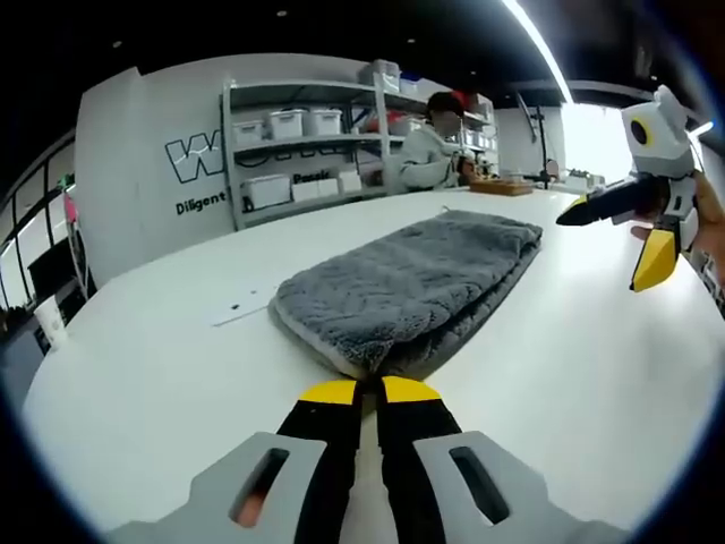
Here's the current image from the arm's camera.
Which sits in front relative to the camera, the spot at pixel x=358, y=183 or the spot at pixel x=471, y=129? Tell me briefly.
The spot at pixel x=358, y=183, I think.
Which sits in front relative to the camera, the spot at pixel x=569, y=292 or the spot at pixel x=255, y=158? Tell me briefly.
The spot at pixel x=569, y=292, I think.
Which sits in front relative to the camera, the spot at pixel x=229, y=92 or the spot at pixel x=223, y=252? Tell me briefly.
The spot at pixel x=223, y=252, I think.
What's the depth to the spot at pixel x=465, y=90? Tell me briefly.
3.69 m or so.
Can you estimate how far the spot at pixel x=471, y=129 is from the spot at pixel x=223, y=252? Answer in a sentence.
They're about 5.14 m apart.
